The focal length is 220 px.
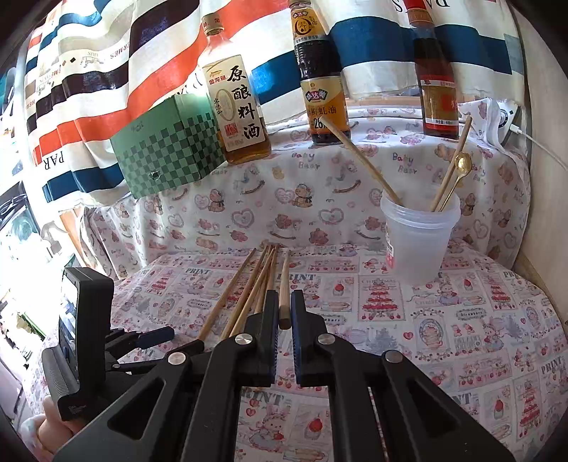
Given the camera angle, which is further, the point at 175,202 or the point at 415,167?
the point at 175,202

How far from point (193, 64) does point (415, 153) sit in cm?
39.6

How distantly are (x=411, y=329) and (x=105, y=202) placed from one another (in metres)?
0.61

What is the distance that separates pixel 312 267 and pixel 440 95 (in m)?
0.32

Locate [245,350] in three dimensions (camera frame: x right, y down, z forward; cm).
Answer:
(-1.4, 4.1, 7.2)

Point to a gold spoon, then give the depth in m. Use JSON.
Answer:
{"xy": [463, 164], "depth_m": 0.171}

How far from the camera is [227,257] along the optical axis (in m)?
0.37

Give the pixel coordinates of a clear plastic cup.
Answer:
(415, 245)

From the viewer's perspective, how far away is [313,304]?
244mm

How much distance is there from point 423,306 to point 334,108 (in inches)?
10.56

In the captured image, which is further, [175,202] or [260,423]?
[175,202]

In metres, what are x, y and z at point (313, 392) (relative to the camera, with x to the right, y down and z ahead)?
(0.026, 0.133, 0.155)

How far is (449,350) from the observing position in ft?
0.47

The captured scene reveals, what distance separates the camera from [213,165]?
31.4cm

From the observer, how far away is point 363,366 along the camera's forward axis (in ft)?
0.21

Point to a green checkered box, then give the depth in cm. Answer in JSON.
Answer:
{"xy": [166, 149], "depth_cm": 26.3}

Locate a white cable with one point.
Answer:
(543, 149)

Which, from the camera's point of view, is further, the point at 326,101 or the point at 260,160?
the point at 260,160

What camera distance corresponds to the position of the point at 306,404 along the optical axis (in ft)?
0.48

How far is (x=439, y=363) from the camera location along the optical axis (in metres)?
0.14

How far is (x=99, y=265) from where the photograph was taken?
0.50 m
